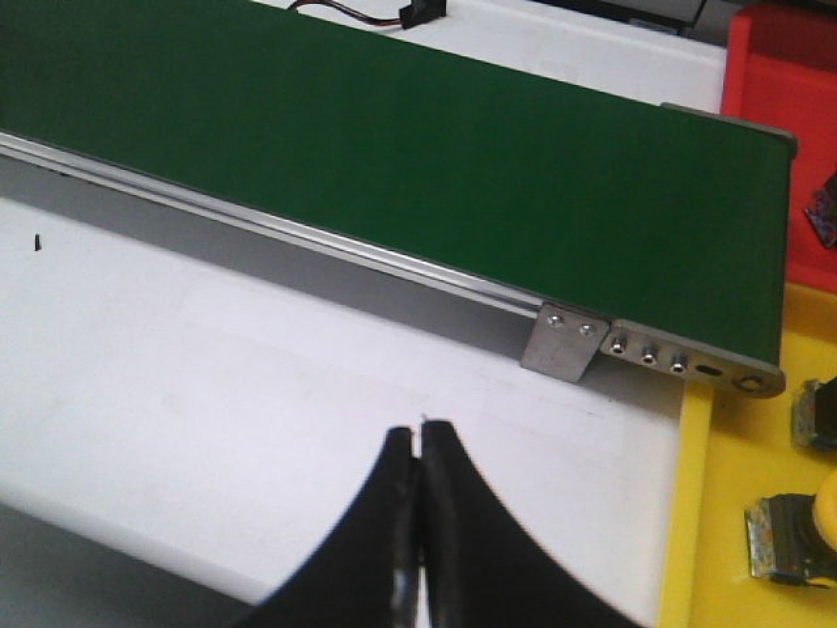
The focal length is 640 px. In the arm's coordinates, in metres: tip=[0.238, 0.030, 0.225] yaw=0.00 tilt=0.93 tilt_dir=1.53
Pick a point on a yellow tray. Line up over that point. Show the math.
Yellow tray: pixel (739, 458)
Where the gripper would land: (408, 624)
Offset right in the picture: about 0.174 m
Offset up in the picture: about 0.077 m
Picture right, in the arm's axes = (cos(yaw), sin(yaw)) = (cos(0.00), sin(0.00)) = (1.000, 0.000)
Picture up, in the arm's axes = (-sin(yaw), cos(yaw)) = (0.000, 1.000)
Move = offset right * picture right + offset up * picture up = 0.174 * (1.000, 0.000) + 0.077 * (0.000, 1.000) = (0.174, 0.077) m
Goal = tip + move = (0.238, 0.030) + (0.174, 0.077) = (0.412, 0.107) m
Length of the move = sqrt(0.174^2 + 0.077^2) = 0.190 m
Lined up before moving (within 0.02 m)? 0.190 >= 0.02, so no
